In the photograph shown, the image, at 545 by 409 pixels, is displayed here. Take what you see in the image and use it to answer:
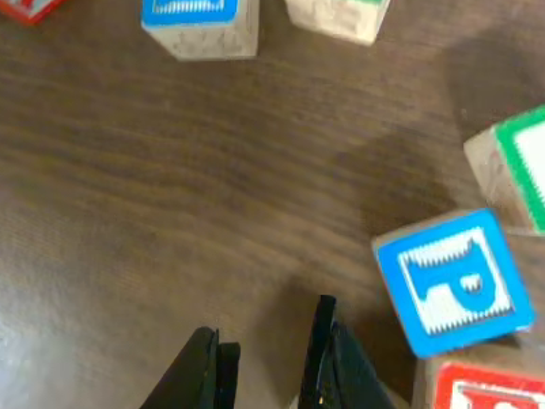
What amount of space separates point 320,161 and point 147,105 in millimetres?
68

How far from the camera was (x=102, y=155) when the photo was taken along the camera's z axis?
0.17m

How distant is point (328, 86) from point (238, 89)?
32 mm

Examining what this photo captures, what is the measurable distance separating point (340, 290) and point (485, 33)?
9.6 cm

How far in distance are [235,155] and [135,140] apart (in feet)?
0.13

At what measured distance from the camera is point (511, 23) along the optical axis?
0.473 feet

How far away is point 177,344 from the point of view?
0.522 ft

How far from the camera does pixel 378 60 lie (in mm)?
150

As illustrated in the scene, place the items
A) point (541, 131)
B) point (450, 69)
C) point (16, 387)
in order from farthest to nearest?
point (16, 387)
point (450, 69)
point (541, 131)

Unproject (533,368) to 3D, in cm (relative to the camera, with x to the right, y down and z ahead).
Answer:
(6.7, 4.2, 11.9)

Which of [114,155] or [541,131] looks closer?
[541,131]

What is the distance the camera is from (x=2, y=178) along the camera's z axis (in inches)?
6.74

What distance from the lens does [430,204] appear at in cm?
14.7

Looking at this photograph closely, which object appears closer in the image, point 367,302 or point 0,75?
point 367,302

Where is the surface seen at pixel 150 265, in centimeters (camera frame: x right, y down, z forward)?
(-4.5, 2.3, 16.1)

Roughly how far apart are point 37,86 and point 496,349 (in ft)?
0.61

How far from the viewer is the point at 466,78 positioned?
5.75 inches

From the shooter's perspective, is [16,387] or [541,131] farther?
[16,387]

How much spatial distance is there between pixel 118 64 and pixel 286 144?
0.07 m

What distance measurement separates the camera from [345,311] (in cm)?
15.0

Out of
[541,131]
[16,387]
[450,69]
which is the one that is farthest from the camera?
[16,387]

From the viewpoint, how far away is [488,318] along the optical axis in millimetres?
115

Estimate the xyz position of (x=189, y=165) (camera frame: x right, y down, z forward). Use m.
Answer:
(-0.030, -0.014, 0.159)
